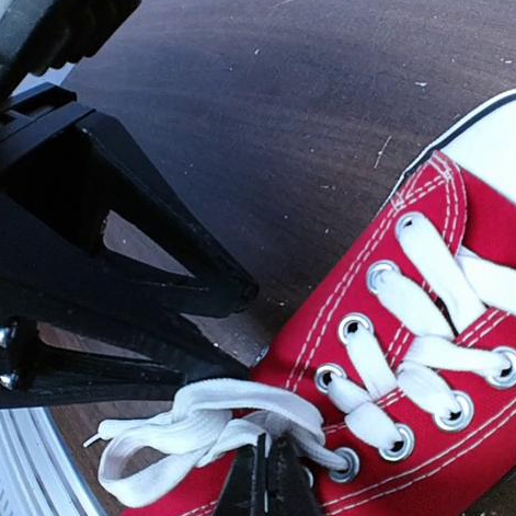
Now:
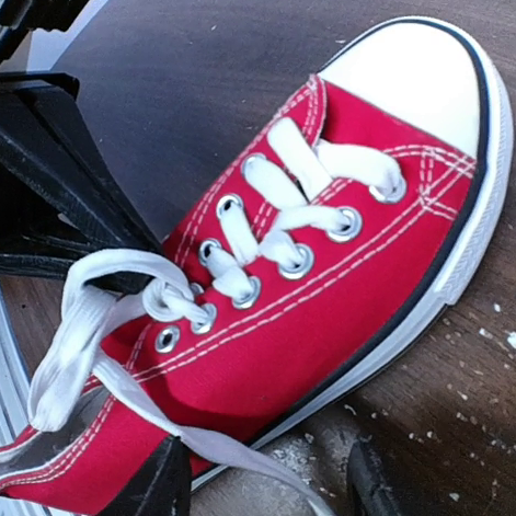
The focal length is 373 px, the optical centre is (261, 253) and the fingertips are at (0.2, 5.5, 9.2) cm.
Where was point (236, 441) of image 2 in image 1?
out of view
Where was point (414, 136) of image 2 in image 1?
out of view
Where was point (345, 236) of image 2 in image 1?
[507, 382]
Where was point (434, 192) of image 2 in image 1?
out of view
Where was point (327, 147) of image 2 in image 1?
[474, 262]
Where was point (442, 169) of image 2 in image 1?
out of view
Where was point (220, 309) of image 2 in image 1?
[364, 459]
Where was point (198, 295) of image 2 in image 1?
[328, 433]
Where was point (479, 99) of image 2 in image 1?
out of view
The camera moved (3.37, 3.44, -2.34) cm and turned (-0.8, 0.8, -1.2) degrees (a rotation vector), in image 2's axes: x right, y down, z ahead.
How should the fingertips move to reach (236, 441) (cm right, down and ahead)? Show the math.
In image 1: out of view, so can't triangulate
Depth ≈ 9.6 cm
Right of the camera ≈ -0.7 cm
Down from the camera ≈ 5.4 cm
Offset = (right, down, depth) − fingertips = (-0.7, 5.4, 9.6) − (0.2, 5.5, 9.2) = (-0.9, -0.1, 0.4) cm
Between the fingers? yes
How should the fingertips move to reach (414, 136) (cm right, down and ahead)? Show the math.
In image 1: out of view, so can't triangulate
Depth ≈ 9.5 cm
Right of the camera ≈ 4.3 cm
Down from the camera ≈ -3.3 cm
Offset = (right, down, depth) − fingertips = (4.3, -3.3, 9.5) − (0.2, 5.5, 9.2) = (4.1, -8.8, 0.3) cm
Between the fingers? no
